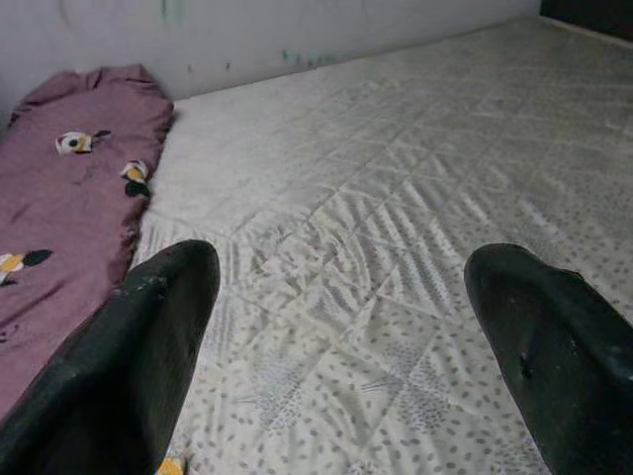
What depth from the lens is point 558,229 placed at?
0.566 m

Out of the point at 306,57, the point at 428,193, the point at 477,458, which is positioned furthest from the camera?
the point at 306,57

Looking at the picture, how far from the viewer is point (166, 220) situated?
2.512ft

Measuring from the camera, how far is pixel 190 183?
2.800 feet

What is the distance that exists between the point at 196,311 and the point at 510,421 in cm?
39.8

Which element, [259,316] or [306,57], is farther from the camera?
[306,57]

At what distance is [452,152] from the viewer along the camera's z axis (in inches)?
30.12

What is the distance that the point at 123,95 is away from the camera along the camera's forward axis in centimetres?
111.0

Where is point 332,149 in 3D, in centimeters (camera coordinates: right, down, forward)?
(3.0, -18.8, 85.1)

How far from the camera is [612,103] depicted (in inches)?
31.68

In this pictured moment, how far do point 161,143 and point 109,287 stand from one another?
0.524 metres

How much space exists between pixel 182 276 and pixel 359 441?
1.237 feet

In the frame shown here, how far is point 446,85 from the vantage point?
3.281 ft

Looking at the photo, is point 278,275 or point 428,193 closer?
point 278,275

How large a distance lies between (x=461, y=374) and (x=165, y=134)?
0.940m

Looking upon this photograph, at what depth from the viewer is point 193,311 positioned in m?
0.088

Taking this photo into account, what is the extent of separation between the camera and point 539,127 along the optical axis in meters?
0.783

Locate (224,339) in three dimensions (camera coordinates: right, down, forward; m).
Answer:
(-0.123, 0.132, 0.524)

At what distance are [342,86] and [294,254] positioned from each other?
2.194 ft

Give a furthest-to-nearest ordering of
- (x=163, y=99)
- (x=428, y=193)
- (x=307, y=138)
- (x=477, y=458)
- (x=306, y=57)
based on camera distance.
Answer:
(x=306, y=57) → (x=163, y=99) → (x=307, y=138) → (x=428, y=193) → (x=477, y=458)

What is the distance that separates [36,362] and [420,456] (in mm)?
491

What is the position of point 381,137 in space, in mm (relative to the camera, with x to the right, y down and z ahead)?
(134, -218, 859)

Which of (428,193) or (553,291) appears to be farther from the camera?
(428,193)
